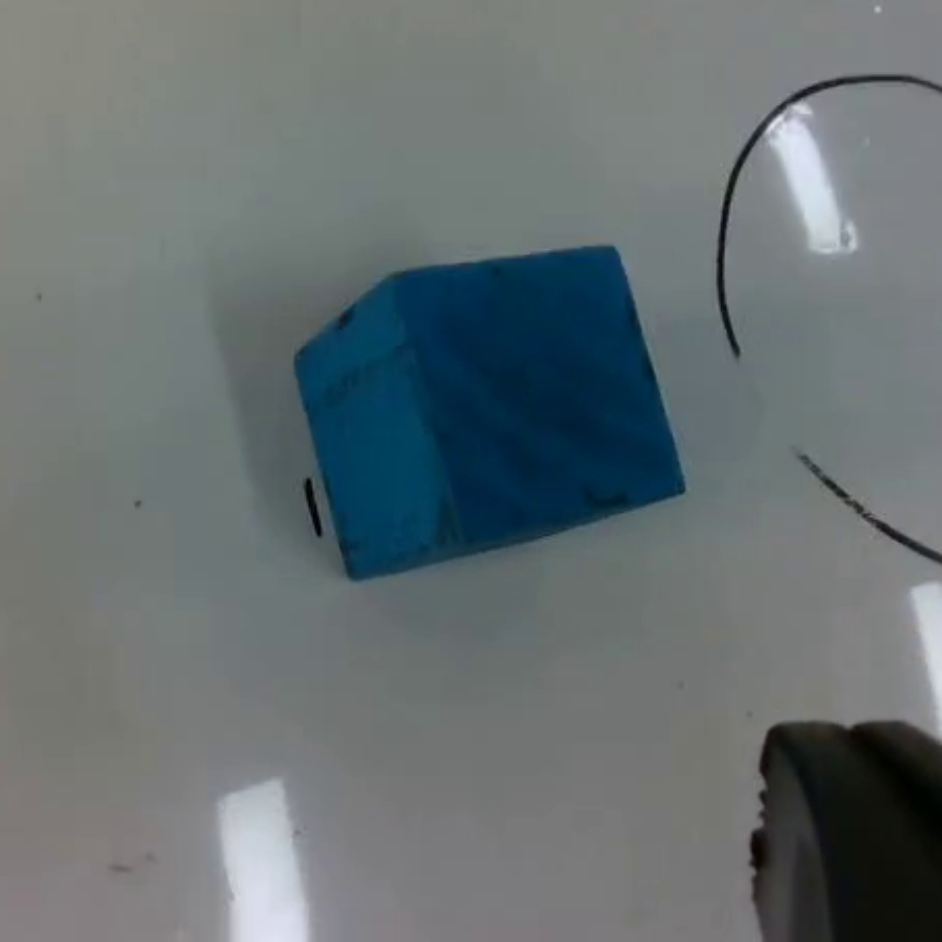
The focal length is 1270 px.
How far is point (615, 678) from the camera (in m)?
0.279
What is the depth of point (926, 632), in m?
0.316
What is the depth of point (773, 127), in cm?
33.8
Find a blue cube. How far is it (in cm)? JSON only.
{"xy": [489, 408], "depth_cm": 22.3}
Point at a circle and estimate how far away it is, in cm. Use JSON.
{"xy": [837, 321], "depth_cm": 33.0}
